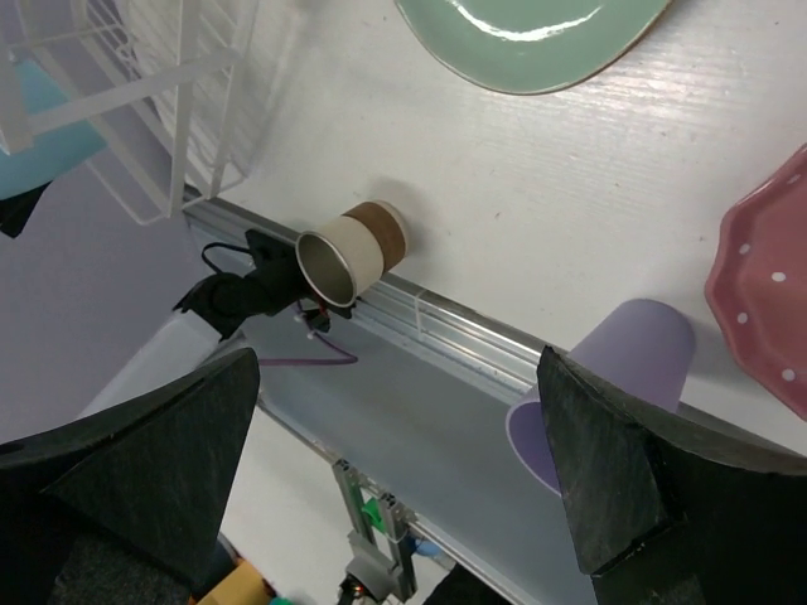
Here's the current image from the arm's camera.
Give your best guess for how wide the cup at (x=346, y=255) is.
~0.068 meters
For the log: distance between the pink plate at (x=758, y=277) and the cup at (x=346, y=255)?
~0.292 meters
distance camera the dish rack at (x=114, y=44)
~0.626 meters
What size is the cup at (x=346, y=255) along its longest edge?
~0.107 meters
